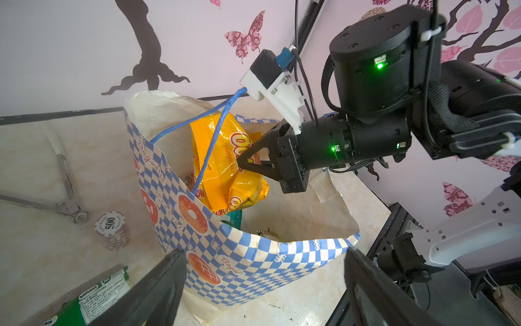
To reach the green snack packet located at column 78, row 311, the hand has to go left.
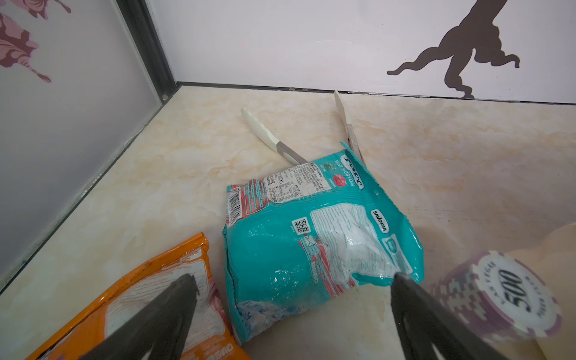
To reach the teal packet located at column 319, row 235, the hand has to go right.
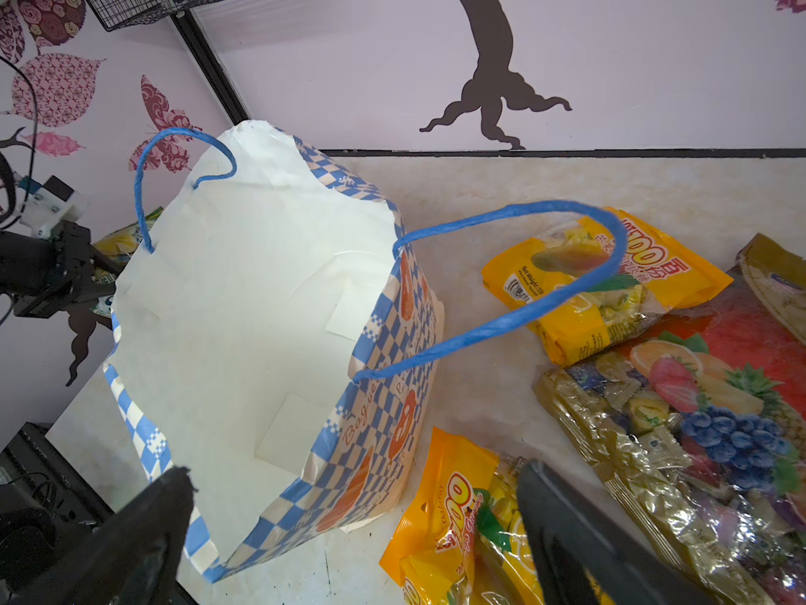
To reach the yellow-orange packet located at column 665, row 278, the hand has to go right.
